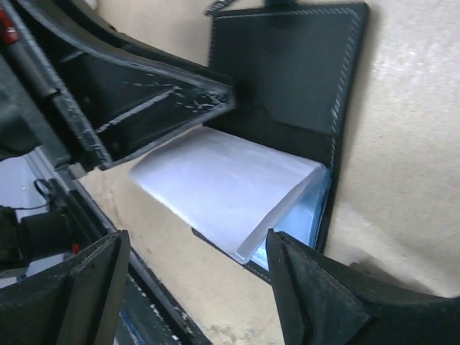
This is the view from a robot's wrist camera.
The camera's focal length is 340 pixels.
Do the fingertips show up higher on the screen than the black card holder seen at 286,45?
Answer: no
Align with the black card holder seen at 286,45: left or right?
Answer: right
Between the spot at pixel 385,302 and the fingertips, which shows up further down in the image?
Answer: the spot at pixel 385,302
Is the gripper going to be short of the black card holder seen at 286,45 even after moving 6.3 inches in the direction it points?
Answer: no
